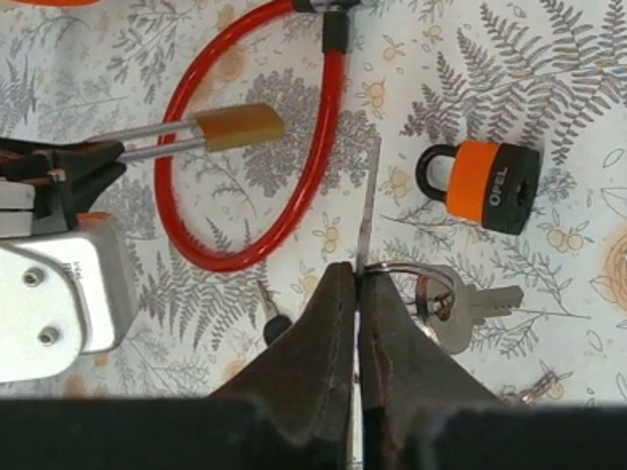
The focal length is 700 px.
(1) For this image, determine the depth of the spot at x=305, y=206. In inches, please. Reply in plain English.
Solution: Seen from the camera, the spot at x=305, y=206 lies at a depth of 18.1 in.
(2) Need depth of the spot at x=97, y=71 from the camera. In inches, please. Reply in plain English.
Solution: The depth of the spot at x=97, y=71 is 25.5 in.
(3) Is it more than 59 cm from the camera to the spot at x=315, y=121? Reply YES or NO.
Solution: NO.
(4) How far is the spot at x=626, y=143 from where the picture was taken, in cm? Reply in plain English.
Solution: The distance between the lens and the spot at x=626, y=143 is 32.9 cm.
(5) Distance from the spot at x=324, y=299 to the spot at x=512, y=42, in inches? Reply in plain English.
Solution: The spot at x=512, y=42 and the spot at x=324, y=299 sit about 11.8 in from each other.
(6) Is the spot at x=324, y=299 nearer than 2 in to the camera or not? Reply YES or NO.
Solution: NO.
